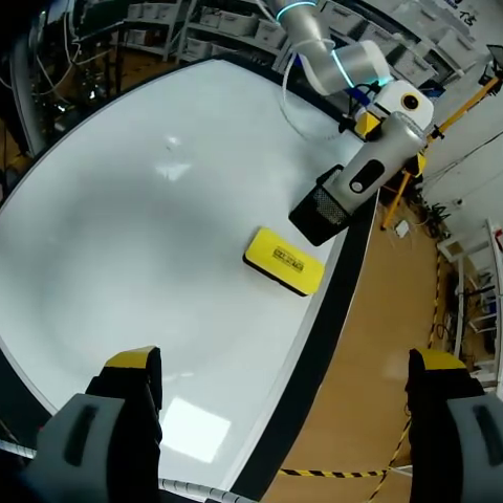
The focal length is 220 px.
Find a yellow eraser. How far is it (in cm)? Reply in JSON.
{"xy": [271, 256], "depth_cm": 29.1}
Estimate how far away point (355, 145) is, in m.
0.549
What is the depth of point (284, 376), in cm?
26.4
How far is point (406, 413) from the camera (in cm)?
120.3
